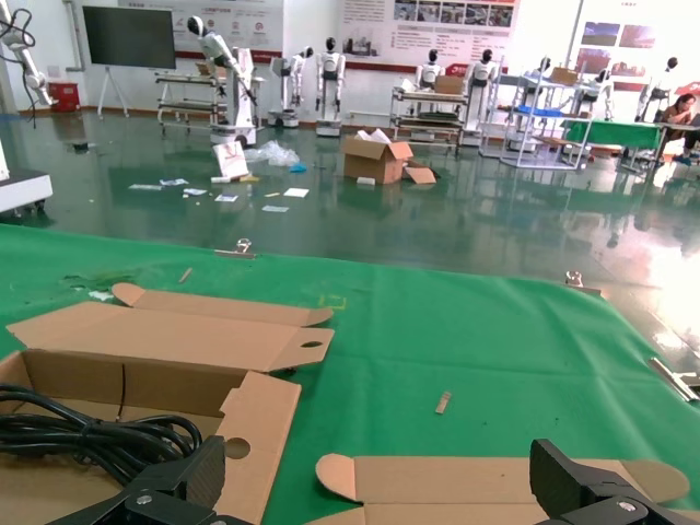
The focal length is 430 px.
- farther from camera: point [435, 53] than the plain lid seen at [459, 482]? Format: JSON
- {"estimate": true}
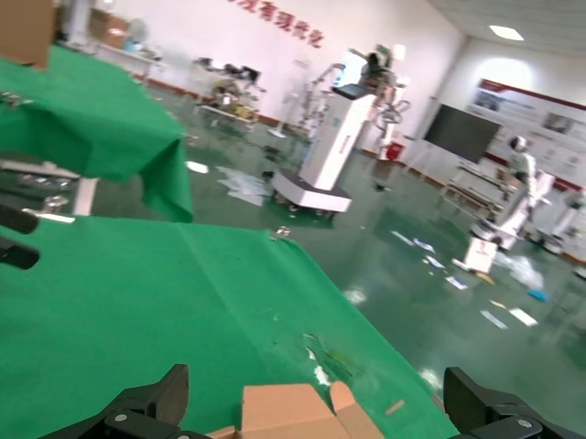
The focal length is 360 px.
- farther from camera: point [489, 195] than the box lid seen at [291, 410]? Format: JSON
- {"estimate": true}
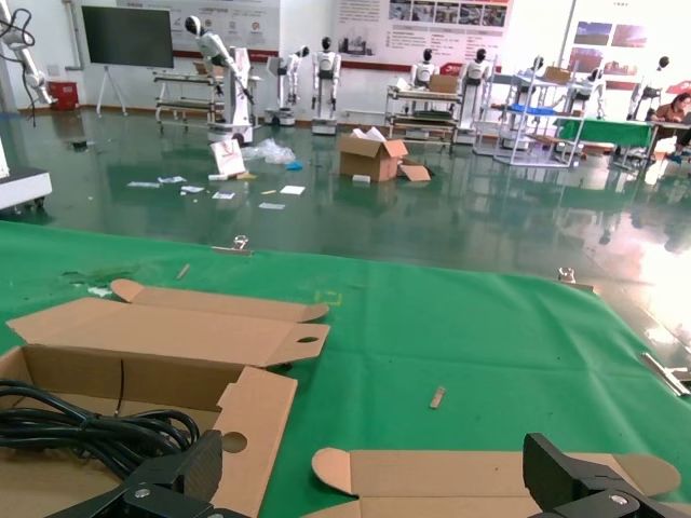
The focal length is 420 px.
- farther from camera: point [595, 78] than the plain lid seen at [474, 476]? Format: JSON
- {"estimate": true}
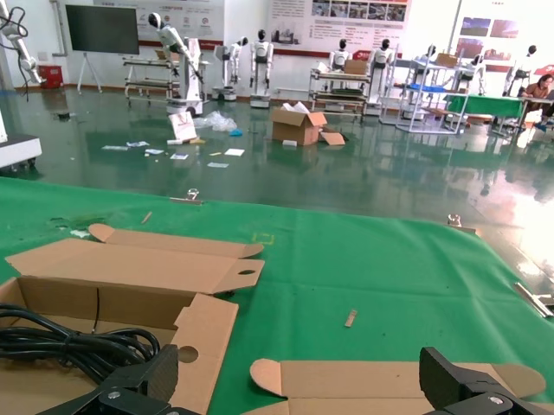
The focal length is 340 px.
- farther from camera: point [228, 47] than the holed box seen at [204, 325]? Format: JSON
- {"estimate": true}
